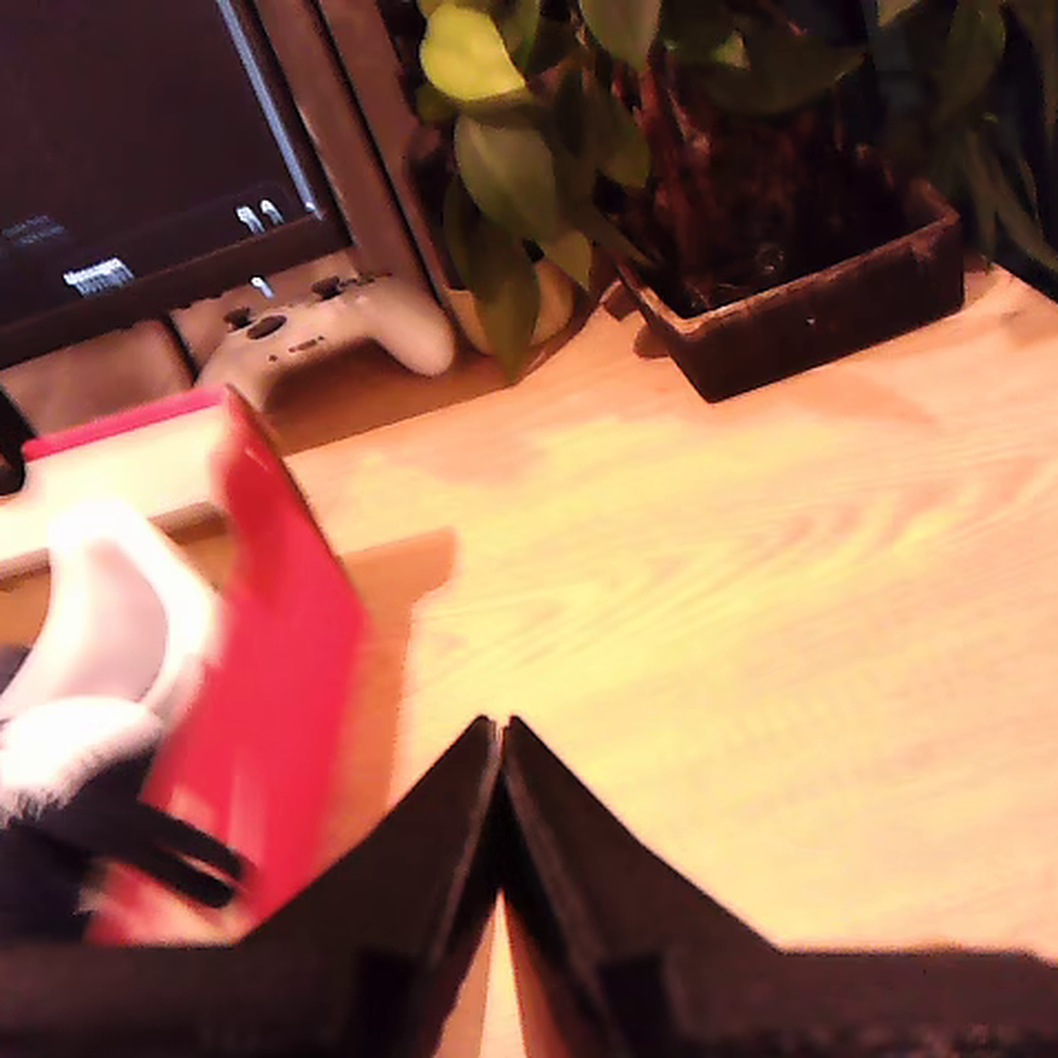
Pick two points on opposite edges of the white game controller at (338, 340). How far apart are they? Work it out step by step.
Physical span ≈ 14.8 cm
Edge pixels: (203, 368), (447, 318)
Span in pixels = √((447 − 203)² + (368 − 318)²) = 249 px
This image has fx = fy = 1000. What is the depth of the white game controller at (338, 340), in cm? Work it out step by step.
Depth = focal length × physical span ÷ span in pixels = 1000 × 14.8 ÷ 249 = 59.4 cm
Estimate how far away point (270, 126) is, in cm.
40.9
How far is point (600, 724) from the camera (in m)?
0.33
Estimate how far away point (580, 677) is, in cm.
34.4
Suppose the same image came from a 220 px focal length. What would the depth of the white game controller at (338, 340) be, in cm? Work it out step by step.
Depth = focal length × physical span ÷ span in pixels = 220 × 14.8 ÷ 249 = 13.1 cm
